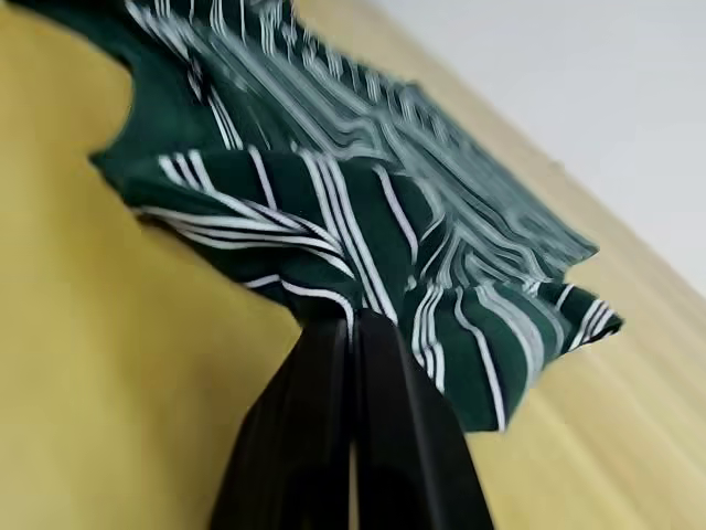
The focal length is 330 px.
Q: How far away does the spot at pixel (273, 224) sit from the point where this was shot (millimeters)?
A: 120 millimeters
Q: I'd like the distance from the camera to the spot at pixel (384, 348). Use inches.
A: 2.9 inches
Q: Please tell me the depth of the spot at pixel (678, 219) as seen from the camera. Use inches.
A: 21.1 inches
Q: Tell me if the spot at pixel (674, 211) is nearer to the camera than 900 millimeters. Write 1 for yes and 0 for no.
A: 1
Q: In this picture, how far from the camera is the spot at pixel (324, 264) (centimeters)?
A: 12.0 centimeters
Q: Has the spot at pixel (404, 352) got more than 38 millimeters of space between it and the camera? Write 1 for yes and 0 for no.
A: 1
